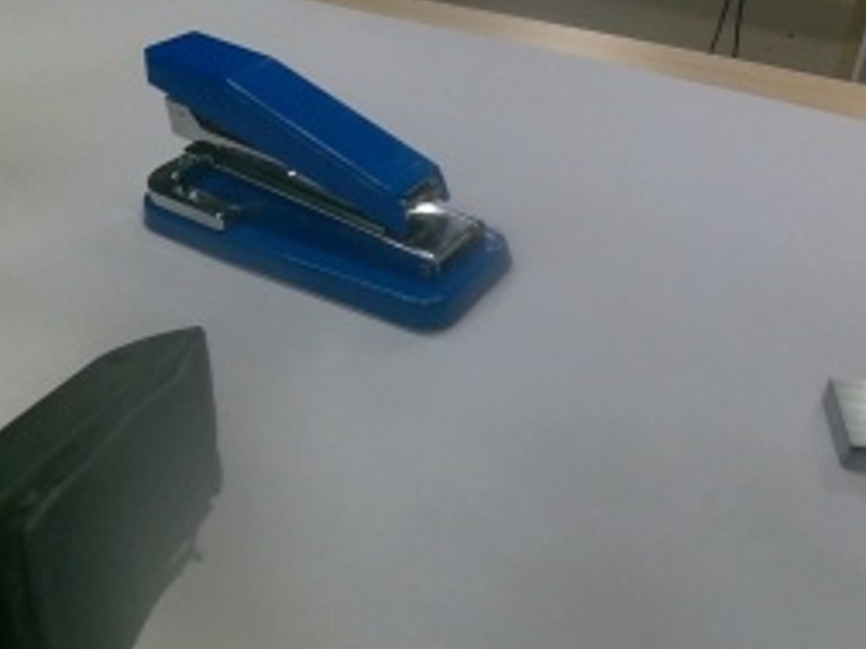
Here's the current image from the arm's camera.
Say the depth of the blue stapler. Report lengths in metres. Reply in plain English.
Approximately 0.244 m.
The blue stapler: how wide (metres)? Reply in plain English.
Just about 0.058 m.
